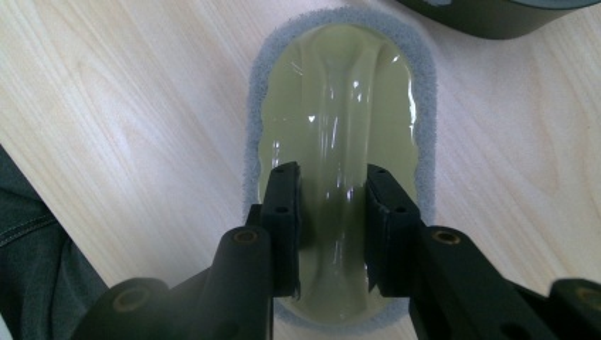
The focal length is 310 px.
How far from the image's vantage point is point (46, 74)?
0.544ft

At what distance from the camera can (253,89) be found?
6.15 inches

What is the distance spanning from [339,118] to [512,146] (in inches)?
4.28

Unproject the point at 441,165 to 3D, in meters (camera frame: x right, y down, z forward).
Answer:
(0.071, -0.002, 0.154)

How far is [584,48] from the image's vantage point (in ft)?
0.456

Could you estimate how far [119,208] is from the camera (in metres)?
0.175

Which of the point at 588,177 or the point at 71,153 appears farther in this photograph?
the point at 71,153

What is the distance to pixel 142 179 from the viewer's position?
17.0 cm

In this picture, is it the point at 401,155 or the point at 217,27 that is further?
the point at 217,27

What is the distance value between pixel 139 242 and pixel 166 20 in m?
0.123

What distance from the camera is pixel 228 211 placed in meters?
0.169

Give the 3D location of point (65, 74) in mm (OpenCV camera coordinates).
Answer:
(-126, -51, 165)

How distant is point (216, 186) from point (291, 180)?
0.088 metres

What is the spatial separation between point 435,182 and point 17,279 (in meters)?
0.367

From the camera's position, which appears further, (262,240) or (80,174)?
(80,174)

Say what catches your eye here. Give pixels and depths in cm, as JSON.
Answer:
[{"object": "scrubber", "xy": [340, 106], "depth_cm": 9.2}]

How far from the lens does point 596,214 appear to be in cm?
15.2

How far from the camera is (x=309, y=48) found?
0.095 metres
